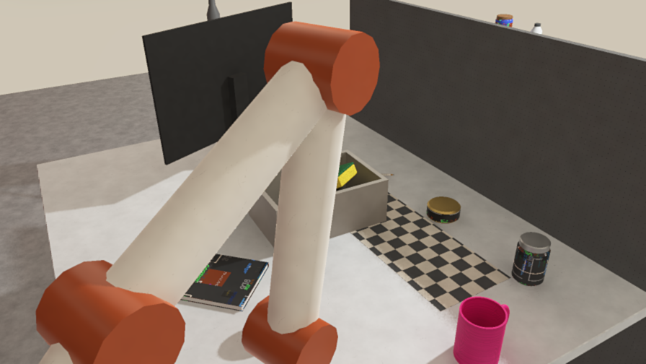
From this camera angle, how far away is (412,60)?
5.663ft

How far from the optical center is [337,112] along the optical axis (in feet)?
2.005

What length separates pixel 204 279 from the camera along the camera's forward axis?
1.112 m

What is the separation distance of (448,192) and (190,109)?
75.3cm

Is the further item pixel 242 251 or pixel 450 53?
pixel 450 53

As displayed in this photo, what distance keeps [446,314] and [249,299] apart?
0.401 metres

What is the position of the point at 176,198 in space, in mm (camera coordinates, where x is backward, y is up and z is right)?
(-516, -17, -147)

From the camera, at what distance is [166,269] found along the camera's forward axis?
0.486 meters

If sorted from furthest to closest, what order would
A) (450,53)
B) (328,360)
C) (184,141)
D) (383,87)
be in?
(383,87), (450,53), (184,141), (328,360)

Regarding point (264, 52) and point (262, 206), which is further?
point (264, 52)

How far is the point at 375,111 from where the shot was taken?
2.000 meters

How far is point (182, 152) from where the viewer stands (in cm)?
144.0

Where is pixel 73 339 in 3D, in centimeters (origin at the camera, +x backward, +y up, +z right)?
(-44.6, -13.6, -21.6)

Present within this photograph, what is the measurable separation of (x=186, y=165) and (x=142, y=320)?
3.991 feet

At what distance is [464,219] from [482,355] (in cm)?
50.1

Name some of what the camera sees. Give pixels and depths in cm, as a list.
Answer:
- monitor (208, 75): 143.9 cm
- can (443, 209): 130.4 cm
- jar (531, 258): 105.8 cm
- mug (477, 338): 86.4 cm

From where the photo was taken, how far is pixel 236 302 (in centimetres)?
104.5

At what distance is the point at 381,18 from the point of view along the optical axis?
1.816 m
